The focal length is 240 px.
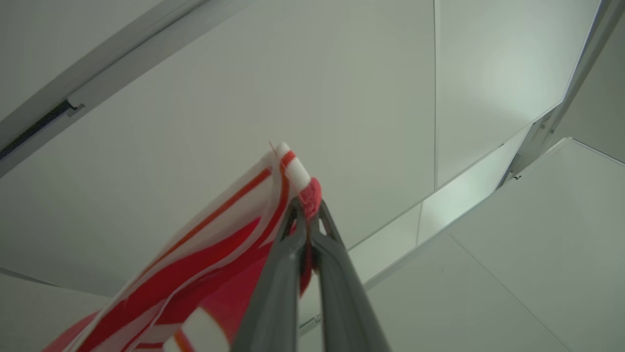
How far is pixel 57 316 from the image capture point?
0.309 meters

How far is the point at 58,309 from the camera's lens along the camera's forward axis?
320mm

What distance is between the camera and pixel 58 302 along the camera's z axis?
1.077ft
